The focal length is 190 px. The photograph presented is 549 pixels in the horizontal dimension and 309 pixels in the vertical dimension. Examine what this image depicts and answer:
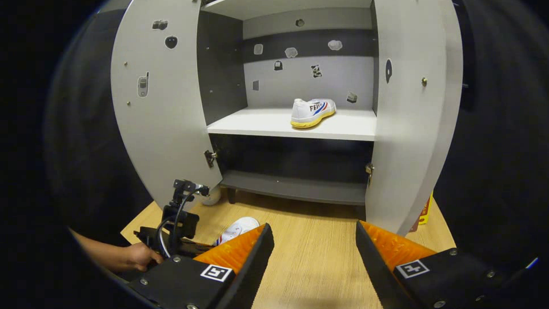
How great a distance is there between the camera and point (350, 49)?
490mm

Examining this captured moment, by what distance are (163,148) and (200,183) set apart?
0.643 ft

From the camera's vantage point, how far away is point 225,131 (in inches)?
19.94

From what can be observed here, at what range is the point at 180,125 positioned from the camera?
1.459 ft

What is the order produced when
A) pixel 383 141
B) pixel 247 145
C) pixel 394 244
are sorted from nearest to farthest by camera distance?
pixel 394 244
pixel 383 141
pixel 247 145

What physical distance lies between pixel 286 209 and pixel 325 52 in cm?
66.5

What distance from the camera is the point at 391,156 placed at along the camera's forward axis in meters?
0.22

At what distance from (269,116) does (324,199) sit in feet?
1.08

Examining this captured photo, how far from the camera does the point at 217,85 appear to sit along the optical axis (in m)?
0.55

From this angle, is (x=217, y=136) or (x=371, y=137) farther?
(x=217, y=136)

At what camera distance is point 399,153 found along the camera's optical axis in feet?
0.61

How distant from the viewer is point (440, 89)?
77mm

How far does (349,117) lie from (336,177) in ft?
0.77

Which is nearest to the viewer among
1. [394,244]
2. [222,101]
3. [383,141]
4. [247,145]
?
[394,244]

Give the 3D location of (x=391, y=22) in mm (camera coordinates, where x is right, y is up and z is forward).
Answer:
(146, 204, 143)

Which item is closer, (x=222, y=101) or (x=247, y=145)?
(x=222, y=101)

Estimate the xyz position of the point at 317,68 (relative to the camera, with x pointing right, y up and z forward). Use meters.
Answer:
(0.142, 0.348, 0.572)

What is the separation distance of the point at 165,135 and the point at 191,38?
308 mm

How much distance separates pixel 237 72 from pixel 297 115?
391mm

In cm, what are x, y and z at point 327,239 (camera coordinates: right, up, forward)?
(14.9, -30.4, 49.8)

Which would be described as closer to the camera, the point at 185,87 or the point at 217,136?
the point at 185,87

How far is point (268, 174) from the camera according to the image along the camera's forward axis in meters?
0.66

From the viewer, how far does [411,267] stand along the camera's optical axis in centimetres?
5.5
